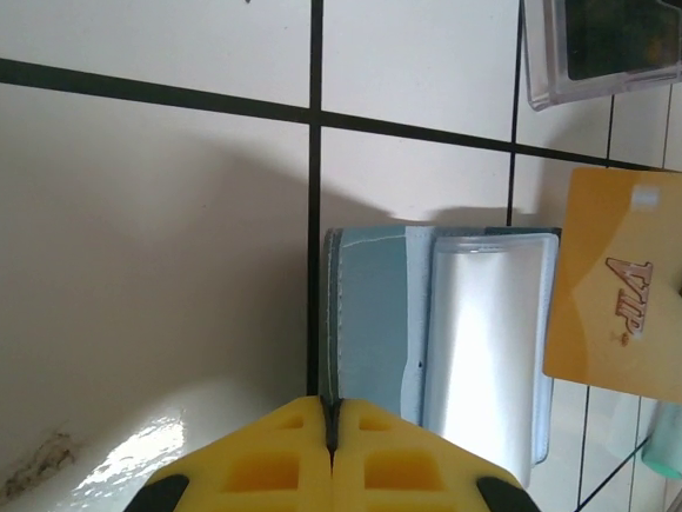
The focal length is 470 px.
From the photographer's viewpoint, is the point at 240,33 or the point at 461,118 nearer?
the point at 240,33

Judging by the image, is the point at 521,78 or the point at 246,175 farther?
the point at 521,78

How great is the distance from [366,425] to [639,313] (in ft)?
0.486

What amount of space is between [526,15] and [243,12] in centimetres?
12.7

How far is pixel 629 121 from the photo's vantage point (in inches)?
10.52

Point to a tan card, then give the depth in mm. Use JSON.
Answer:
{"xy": [622, 281], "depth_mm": 182}

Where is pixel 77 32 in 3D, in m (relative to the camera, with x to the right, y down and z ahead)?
(-0.047, -0.040, 0.081)

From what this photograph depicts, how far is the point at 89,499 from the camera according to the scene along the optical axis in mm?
91

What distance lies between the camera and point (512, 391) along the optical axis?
6.42 inches

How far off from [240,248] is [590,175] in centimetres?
15.0

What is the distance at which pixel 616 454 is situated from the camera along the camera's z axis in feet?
1.032

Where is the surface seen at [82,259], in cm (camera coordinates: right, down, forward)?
(-4.8, 0.1, 8.5)

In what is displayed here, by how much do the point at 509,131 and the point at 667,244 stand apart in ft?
0.238

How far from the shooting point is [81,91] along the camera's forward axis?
0.270 feet

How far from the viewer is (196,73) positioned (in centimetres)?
9.6

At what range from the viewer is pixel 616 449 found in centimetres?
31.3

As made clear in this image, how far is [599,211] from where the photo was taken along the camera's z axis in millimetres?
186

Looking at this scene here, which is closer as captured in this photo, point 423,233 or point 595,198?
point 423,233
